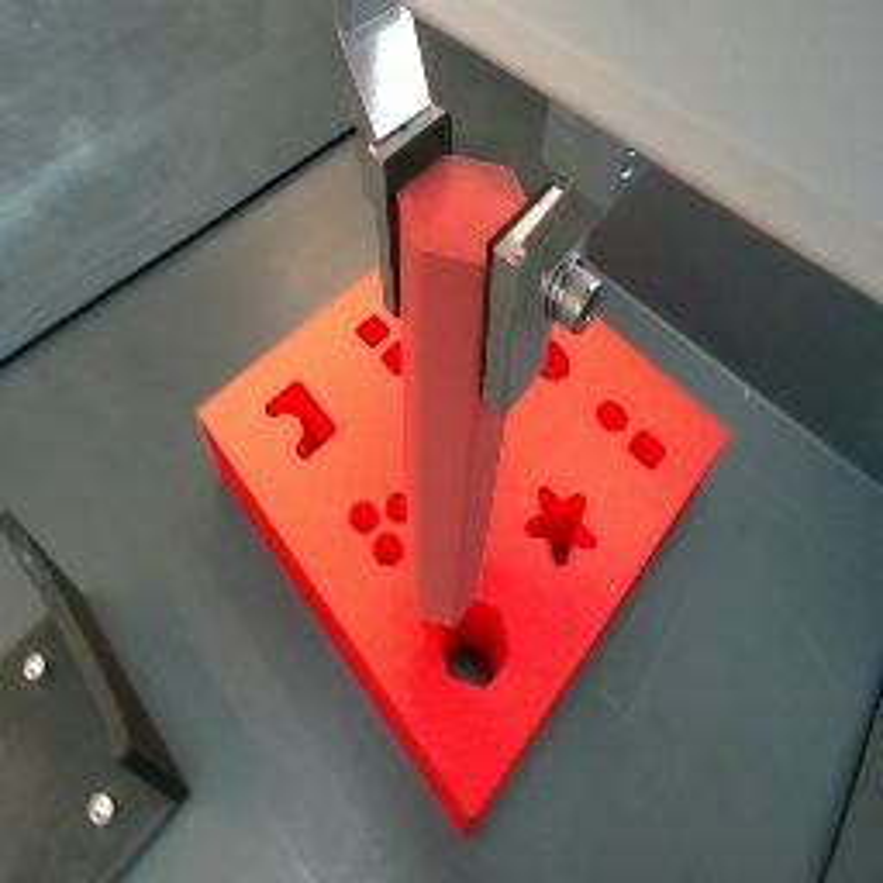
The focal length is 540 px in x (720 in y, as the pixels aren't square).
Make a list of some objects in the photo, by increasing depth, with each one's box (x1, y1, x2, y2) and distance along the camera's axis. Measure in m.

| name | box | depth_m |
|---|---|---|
| black metal bracket | [0, 514, 186, 883] | 0.266 |
| red board with holes | [200, 276, 724, 831] | 0.315 |

